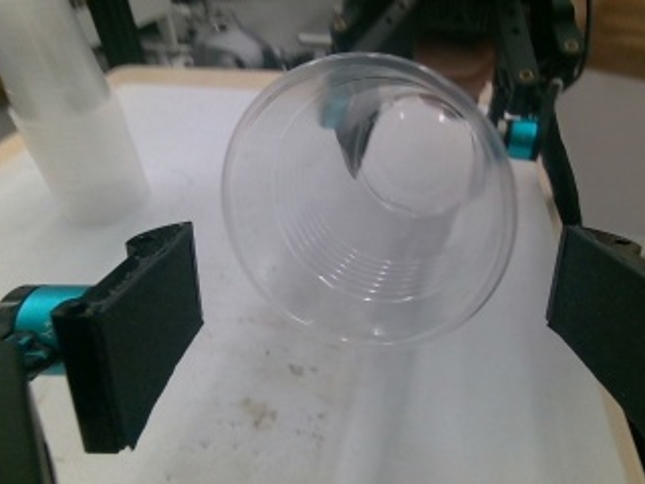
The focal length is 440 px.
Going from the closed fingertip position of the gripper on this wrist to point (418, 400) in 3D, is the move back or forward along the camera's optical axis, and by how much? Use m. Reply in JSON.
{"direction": "forward", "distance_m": 0.117}

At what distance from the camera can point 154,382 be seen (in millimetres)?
81

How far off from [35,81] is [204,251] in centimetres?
15.2

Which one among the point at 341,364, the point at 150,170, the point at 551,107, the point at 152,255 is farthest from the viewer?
the point at 150,170

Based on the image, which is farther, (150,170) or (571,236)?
(150,170)

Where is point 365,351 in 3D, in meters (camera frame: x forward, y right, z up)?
(0.255, 0.025, -0.064)

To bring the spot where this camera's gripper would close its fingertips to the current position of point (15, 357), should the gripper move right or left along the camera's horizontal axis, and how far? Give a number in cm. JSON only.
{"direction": "left", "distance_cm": 5.7}

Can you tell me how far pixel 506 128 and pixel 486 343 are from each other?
0.14m

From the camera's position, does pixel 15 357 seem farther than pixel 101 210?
No

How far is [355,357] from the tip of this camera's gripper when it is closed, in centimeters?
15.1

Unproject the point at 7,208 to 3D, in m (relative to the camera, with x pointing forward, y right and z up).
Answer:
(0.373, -0.265, 0.028)

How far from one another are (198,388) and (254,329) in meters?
0.05

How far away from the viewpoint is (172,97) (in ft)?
1.81

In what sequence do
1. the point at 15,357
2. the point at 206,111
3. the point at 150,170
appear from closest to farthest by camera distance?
the point at 15,357 < the point at 150,170 < the point at 206,111

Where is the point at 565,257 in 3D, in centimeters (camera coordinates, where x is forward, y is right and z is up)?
(9.7, 5.5, -0.3)

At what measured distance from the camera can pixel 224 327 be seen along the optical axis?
27.2cm

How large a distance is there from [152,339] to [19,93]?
0.29 meters

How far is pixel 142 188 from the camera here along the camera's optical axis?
1.209ft

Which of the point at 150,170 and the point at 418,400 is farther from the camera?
the point at 150,170

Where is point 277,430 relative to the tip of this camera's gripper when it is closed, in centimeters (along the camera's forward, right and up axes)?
(10.7, -3.6, -8.7)

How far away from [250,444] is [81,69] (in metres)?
0.26

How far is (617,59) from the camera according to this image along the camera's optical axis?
0.871 ft

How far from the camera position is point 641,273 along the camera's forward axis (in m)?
0.07

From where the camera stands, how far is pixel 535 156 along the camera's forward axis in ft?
0.57

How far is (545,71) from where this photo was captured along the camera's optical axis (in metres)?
0.18

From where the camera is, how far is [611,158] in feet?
5.25

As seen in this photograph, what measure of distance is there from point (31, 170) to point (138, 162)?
13.4cm
